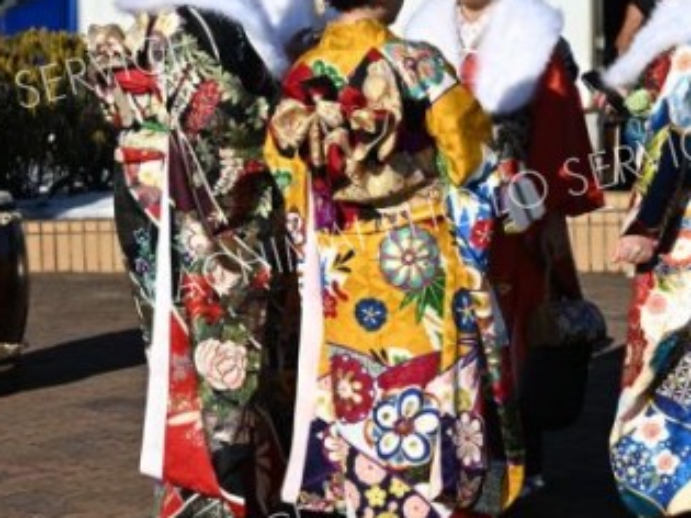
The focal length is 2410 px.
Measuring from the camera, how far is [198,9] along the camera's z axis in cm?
650

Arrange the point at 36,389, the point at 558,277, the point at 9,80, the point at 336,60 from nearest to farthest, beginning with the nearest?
the point at 336,60 → the point at 558,277 → the point at 36,389 → the point at 9,80

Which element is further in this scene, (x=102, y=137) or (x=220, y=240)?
(x=102, y=137)

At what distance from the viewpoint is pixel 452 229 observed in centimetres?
626

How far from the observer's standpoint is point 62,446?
8.37m

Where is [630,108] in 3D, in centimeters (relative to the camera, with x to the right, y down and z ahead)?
(80, -42, 670)

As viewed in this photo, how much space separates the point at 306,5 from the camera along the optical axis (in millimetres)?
7049

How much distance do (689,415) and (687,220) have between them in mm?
553

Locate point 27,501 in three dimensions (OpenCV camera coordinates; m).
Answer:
(-0.99, 0.75, 7.55)

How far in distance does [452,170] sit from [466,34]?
1210 millimetres

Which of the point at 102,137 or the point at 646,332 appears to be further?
the point at 102,137

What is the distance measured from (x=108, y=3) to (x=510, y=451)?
7139 millimetres

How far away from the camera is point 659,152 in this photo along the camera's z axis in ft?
21.5

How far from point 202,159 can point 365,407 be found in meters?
0.83

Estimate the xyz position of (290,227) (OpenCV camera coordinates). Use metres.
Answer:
(-0.15, -0.09, 6.56)

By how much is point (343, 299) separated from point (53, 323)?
4.84m

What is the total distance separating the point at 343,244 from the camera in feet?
20.6

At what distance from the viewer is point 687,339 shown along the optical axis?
6.74 m

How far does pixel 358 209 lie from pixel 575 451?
220 cm

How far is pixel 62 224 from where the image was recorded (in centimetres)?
1230

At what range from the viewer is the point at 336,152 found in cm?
610

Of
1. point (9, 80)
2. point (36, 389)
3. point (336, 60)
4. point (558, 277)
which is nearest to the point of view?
point (336, 60)

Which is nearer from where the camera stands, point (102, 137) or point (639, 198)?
point (639, 198)
